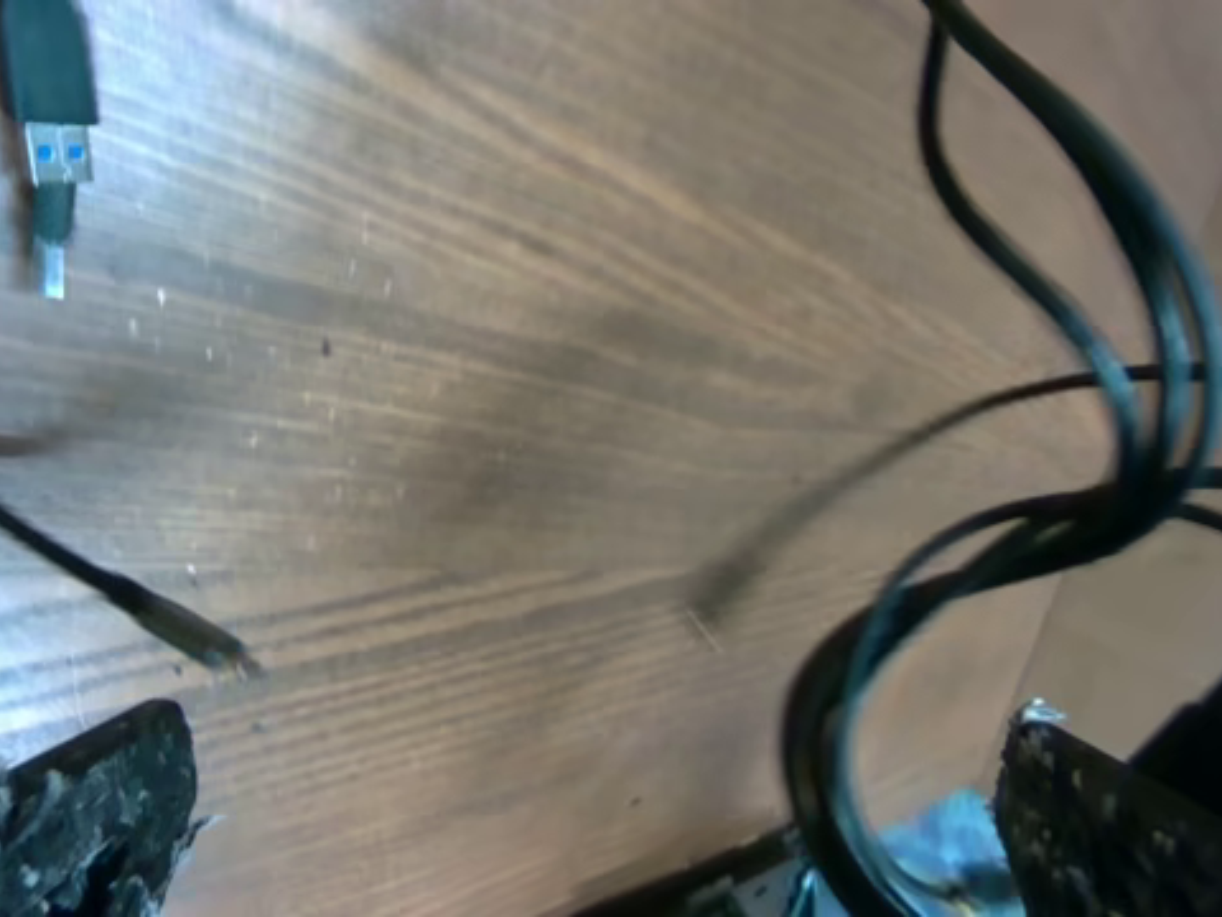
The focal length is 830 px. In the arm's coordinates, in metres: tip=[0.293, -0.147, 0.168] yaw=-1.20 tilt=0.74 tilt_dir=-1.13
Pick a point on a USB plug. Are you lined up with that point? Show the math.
USB plug: at (47, 64)
Spot straight below the gripper: (146, 381)
Offset right in the picture ≈ -0.008 m
Offset up in the picture ≈ 0.076 m
Picture right, in the arm's axes = (cos(yaw), sin(yaw)) = (cos(-1.20), sin(-1.20)) = (0.362, -0.932)
Picture up, in the arm's axes = (-sin(yaw), cos(yaw)) = (0.932, 0.362)
Move = offset right * picture right + offset up * picture up = -0.008 * (0.362, -0.932) + 0.076 * (0.932, 0.362) = (0.068, 0.035) m
Goal = tip + move = (0.293, -0.147) + (0.068, 0.035) = (0.361, -0.112) m
Distance to move = sqrt(0.068^2 + 0.035^2) = 0.076 m
Lined up (within 0.02 m)? 0.076 >= 0.02, so no
